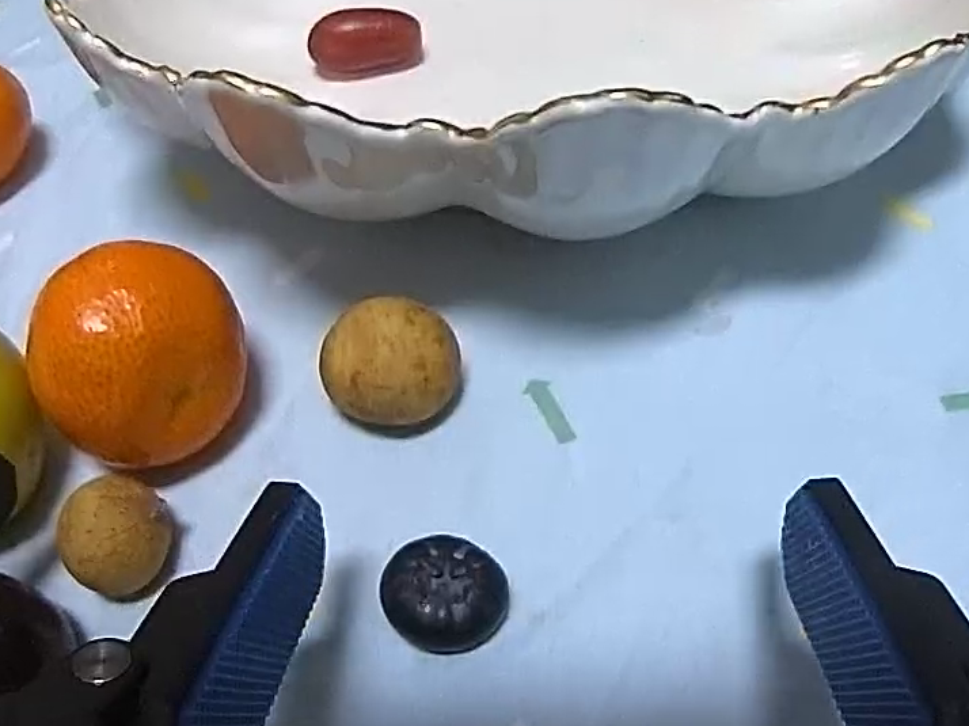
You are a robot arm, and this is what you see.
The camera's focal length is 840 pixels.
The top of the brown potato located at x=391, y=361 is 20 millimetres above the table.
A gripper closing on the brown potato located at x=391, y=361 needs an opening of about 27 millimetres.
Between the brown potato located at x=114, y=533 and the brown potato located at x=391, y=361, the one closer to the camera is the brown potato located at x=114, y=533.
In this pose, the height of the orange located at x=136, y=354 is 40 millimetres.
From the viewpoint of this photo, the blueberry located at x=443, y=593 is 131 millimetres away.
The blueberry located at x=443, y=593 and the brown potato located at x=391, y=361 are 45 millimetres apart.
